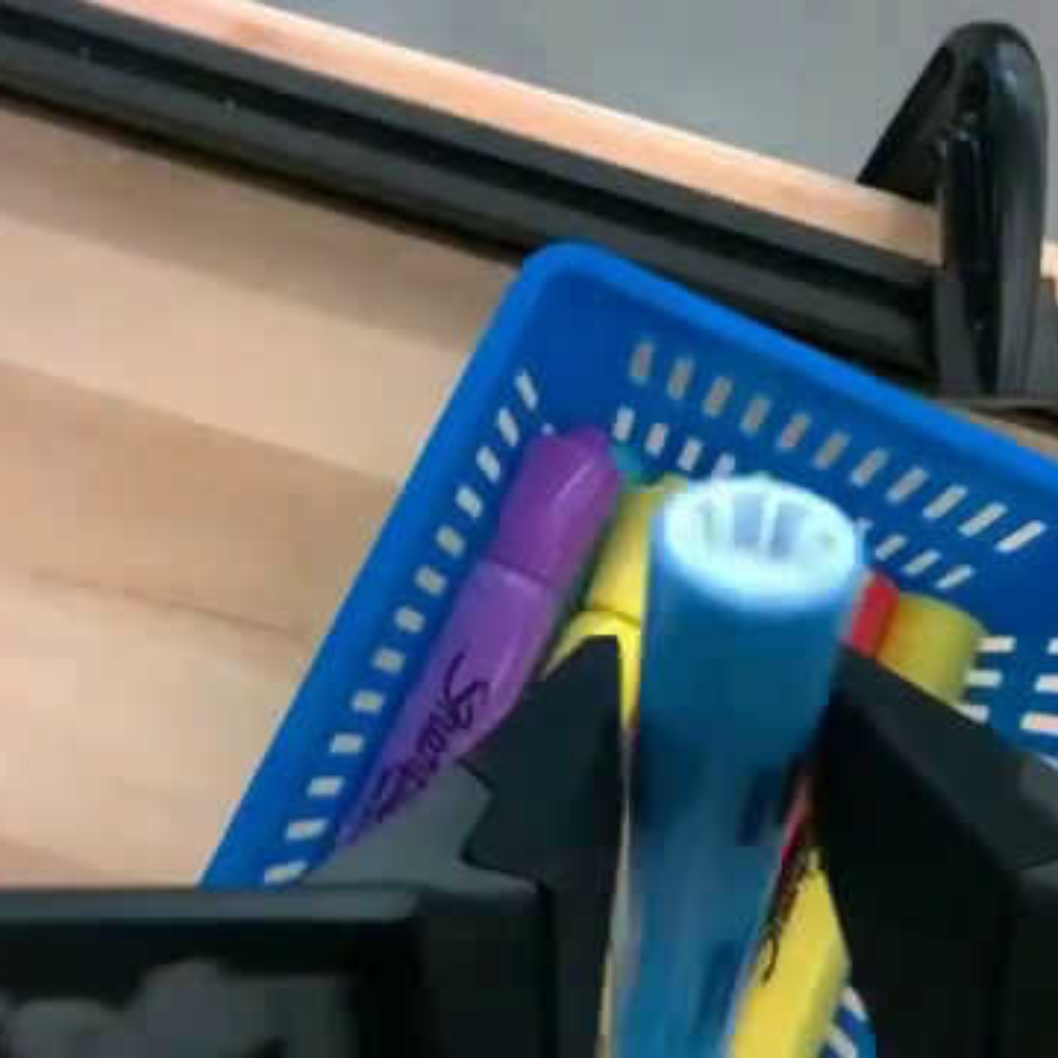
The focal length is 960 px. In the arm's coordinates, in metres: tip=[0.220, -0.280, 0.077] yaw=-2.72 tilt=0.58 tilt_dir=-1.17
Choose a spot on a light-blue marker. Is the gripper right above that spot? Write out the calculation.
Light-blue marker: at (712, 768)
Spot straight below the gripper: (728, 683)
Error right in the image ≈ -0.004 m
Error up in the image ≈ -0.009 m
Image right, in the arm's axes = (cos(yaw), sin(yaw)) = (cos(-2.72), sin(-2.72)) = (-0.912, -0.409)
Image up, in the arm's axes = (-sin(yaw), cos(yaw)) = (0.409, -0.912)
Move = error right × image right + error up × image up = -0.004 × (-0.912, -0.409) + (-0.009) × (0.409, -0.912) = (0.000, 0.010) m
Target = tip + move = (0.220, -0.280) + (0.000, 0.010) = (0.220, -0.270) m
Distance to move = √(0.000² + 0.010²) = 0.010 m
Lined up (within 0.02 m)? 0.010 < 0.02, so yes
